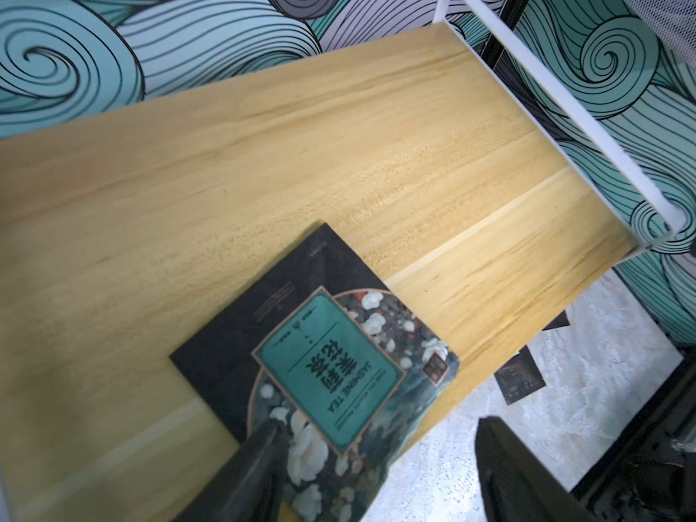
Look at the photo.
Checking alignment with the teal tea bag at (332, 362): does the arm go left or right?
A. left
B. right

A. left

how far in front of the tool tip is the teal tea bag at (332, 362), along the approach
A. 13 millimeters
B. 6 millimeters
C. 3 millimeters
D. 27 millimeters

D. 27 millimeters

